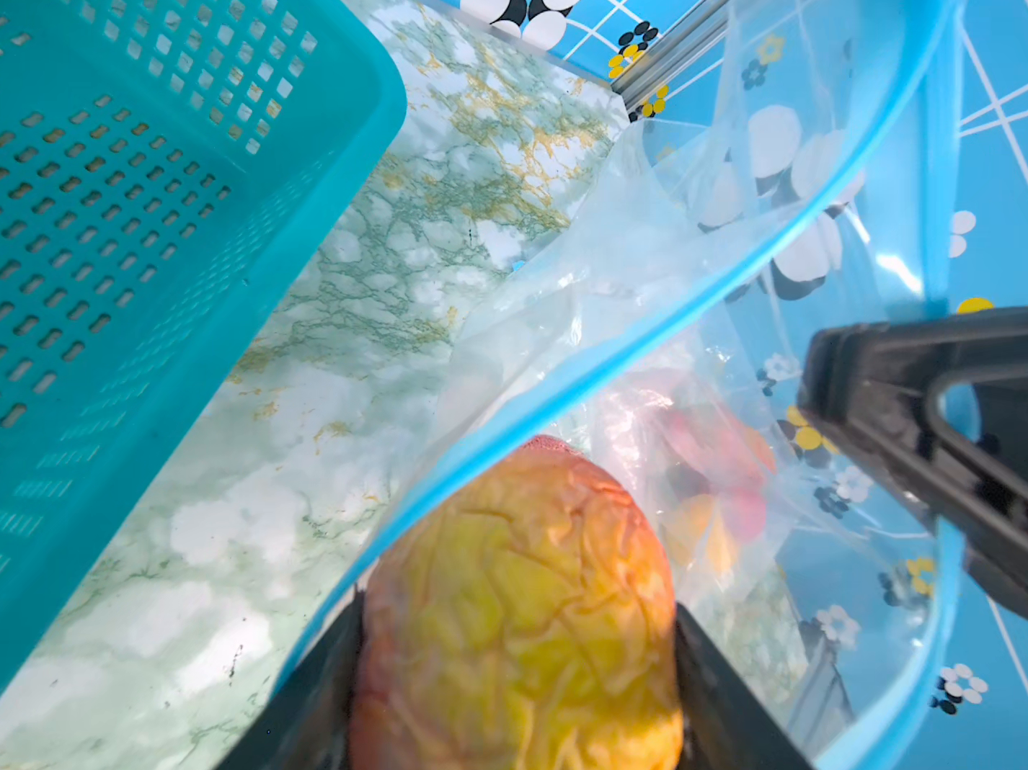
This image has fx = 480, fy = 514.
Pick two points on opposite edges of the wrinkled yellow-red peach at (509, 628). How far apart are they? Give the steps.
Real size: about 5.2 cm
Edges: (364, 628), (673, 628)
Apparent size = 673 - 364 = 309 px
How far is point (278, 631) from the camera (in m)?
0.235
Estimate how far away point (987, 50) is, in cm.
46.0
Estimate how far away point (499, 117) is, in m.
0.470
